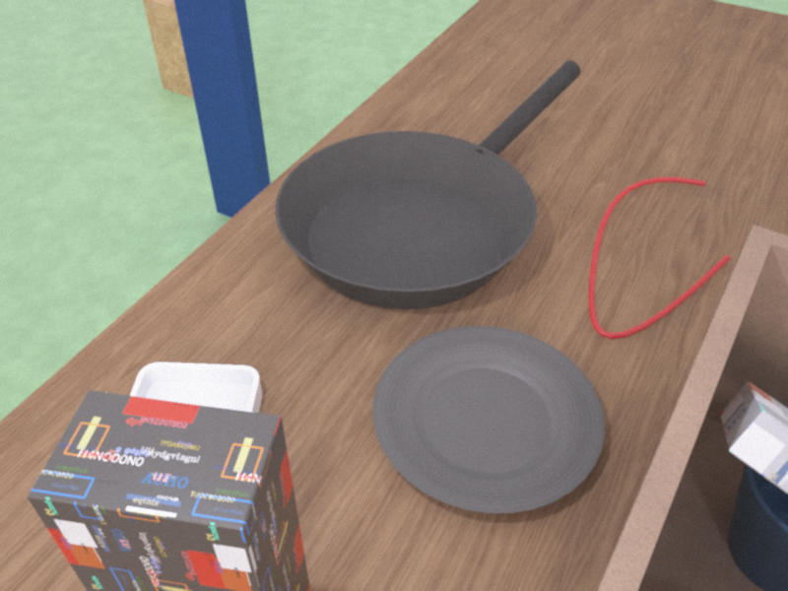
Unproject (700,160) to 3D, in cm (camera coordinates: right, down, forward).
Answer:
(33.6, -14.8, 82.0)

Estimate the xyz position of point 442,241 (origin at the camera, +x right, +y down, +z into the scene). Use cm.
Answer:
(4.6, -5.1, 71.4)

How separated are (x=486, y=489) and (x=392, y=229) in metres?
0.297

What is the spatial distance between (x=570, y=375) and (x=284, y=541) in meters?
0.285

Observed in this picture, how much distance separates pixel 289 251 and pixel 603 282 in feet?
0.957

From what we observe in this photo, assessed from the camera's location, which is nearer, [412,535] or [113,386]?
[412,535]

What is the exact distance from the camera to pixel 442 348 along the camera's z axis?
606mm

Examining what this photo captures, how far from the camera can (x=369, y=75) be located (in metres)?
2.790

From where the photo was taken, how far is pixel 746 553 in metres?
0.465

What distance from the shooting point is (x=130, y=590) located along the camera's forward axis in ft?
1.223

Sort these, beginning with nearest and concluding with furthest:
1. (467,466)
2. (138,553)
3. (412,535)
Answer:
(138,553) → (412,535) → (467,466)

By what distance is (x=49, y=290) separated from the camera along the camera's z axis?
77.19 inches

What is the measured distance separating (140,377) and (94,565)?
22.8 cm

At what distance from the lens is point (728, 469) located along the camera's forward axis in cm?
53.6

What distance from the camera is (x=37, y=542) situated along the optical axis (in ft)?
1.633

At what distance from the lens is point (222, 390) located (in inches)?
23.06

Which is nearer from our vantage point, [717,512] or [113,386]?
[717,512]

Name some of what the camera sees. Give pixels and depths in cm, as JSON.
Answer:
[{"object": "box", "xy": [172, 498], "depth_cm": 31.8}, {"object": "pan", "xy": [414, 210], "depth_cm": 74.8}]
